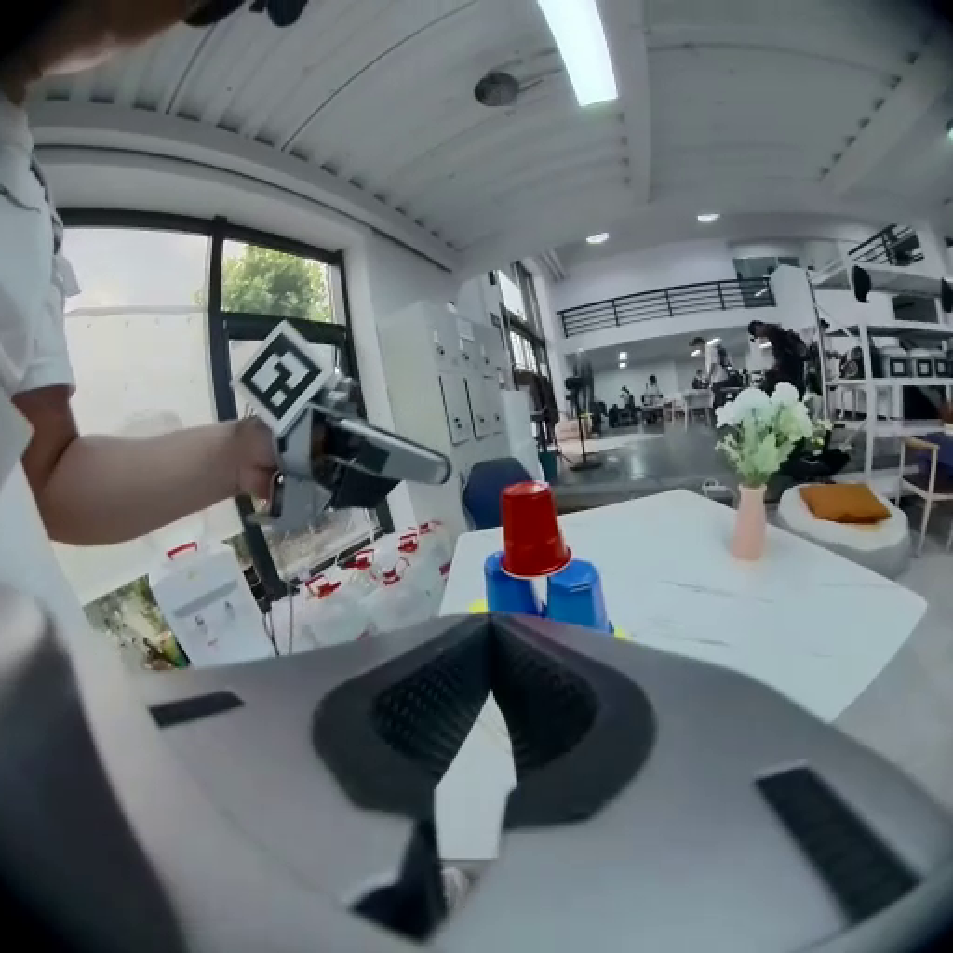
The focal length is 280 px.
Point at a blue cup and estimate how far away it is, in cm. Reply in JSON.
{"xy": [574, 590], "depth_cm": 23.1}
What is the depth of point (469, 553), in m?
0.675
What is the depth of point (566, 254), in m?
5.401
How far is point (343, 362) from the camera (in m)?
1.840
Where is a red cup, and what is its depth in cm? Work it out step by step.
Position in the image: (536, 551)
Opposite edges: (536, 483), (536, 576)
Size in pixels = 576 - 483 = 93 px
True size ≈ 8.7 cm
Depth = focal length · true size / size in pixels = 280 · 8.7 / 93 = 26.2 cm
